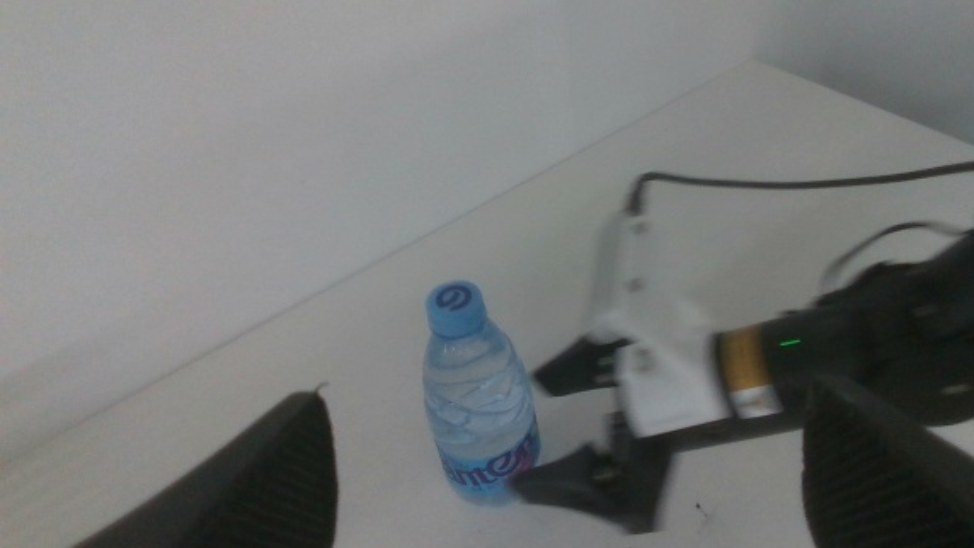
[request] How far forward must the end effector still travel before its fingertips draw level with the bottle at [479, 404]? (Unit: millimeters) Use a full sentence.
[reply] The bottle at [479, 404] lies ahead of the gripper tips, along the gripper axis, by 277 mm.
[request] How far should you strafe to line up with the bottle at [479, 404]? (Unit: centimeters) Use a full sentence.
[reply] Centering the tool tip on the bottle at [479, 404] calls for a sideways translation of 4.1 cm left.
